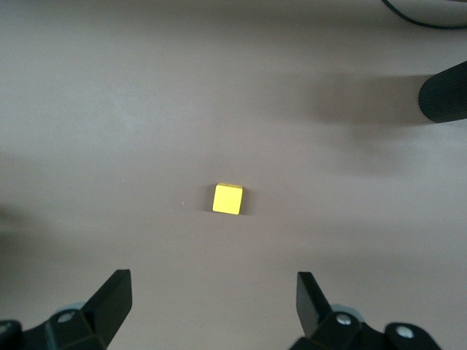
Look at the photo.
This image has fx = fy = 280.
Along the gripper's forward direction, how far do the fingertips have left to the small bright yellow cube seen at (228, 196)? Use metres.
0.364 m
